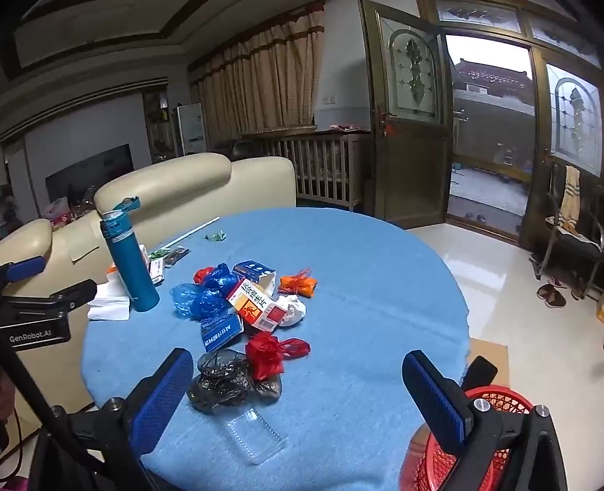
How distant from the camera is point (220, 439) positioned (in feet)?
0.73

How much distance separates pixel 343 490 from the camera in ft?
0.54

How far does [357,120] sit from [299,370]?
111.69 inches

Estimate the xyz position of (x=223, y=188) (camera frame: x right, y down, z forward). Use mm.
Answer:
(-306, -230, 944)

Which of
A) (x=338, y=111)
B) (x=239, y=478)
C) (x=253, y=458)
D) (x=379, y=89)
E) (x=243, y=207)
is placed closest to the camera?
(x=239, y=478)

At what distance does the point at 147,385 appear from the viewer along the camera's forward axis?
0.07 metres

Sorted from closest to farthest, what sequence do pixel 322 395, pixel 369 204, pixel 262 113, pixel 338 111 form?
pixel 322 395
pixel 369 204
pixel 338 111
pixel 262 113

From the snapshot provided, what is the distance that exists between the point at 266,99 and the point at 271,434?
3.68 meters

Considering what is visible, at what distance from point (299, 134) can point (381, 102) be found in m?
0.90

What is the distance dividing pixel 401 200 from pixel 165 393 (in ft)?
7.51

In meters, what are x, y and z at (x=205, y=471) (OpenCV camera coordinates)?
(-0.107, 0.245, 0.180)

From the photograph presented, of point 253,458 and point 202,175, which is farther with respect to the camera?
point 202,175

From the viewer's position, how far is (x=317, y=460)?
198 mm

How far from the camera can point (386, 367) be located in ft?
1.01

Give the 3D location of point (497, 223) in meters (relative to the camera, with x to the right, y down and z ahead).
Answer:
(2.197, -0.327, 2.215)

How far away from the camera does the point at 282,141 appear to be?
248.3 cm

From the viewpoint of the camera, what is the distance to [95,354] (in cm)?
33.0

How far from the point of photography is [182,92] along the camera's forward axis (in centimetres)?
376.1

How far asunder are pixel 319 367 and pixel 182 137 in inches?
180.81

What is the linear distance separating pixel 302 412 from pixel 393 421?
11.4 cm

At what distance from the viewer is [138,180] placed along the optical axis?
0.69 meters

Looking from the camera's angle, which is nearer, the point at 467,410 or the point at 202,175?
the point at 467,410

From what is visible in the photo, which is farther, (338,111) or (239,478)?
(338,111)
